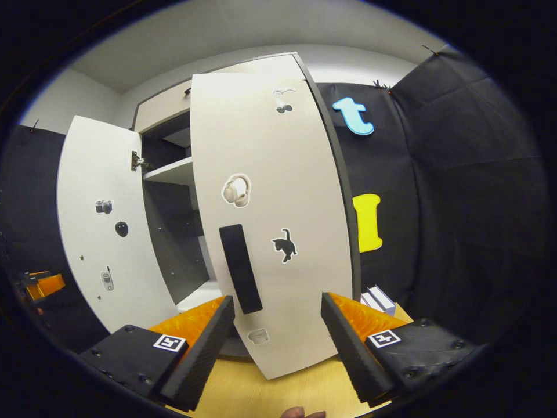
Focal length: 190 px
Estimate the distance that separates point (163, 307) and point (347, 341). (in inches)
18

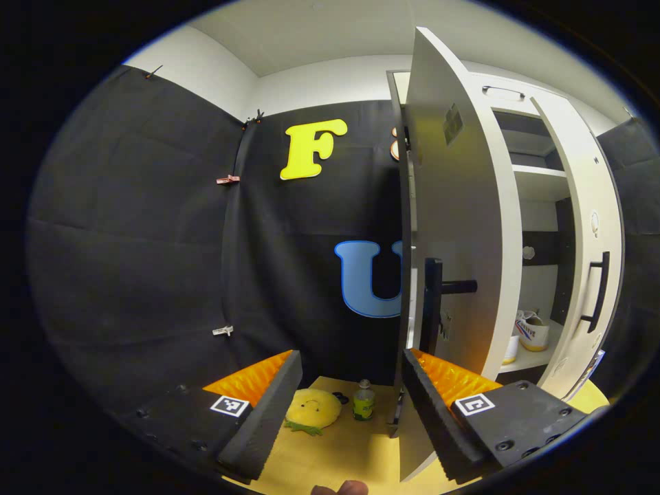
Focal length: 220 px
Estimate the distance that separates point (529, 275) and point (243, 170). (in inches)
48

